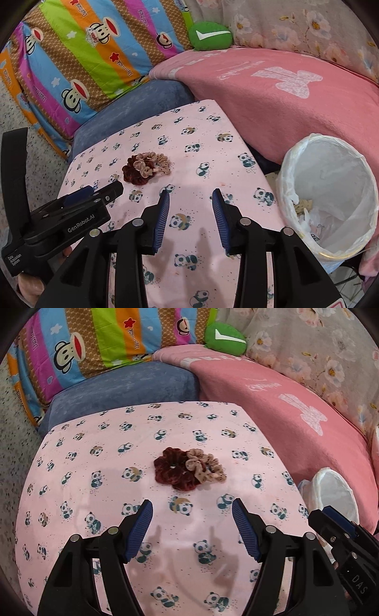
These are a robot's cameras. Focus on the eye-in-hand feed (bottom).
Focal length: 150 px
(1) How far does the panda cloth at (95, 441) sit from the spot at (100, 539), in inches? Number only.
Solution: 11.7
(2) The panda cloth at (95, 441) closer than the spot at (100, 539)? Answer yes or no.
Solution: No.
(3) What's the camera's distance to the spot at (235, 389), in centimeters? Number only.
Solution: 48.3
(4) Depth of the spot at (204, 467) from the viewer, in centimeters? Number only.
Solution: 23.6
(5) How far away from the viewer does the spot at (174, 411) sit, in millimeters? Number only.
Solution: 364
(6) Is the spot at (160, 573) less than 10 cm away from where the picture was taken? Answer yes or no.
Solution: No.
